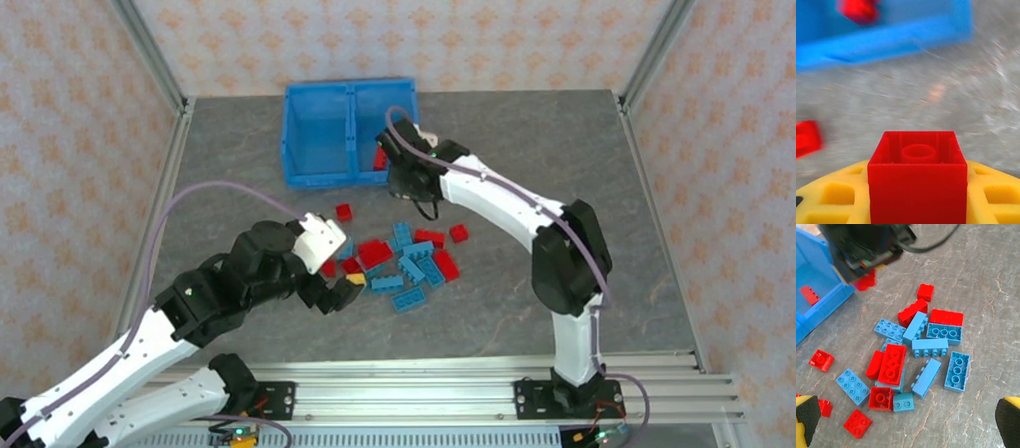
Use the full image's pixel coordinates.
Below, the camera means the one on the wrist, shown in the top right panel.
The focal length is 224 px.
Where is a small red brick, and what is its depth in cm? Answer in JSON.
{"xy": [918, 181], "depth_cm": 6.6}
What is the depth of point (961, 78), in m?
0.21
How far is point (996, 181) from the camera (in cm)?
7.1
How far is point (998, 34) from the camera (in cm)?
20.3
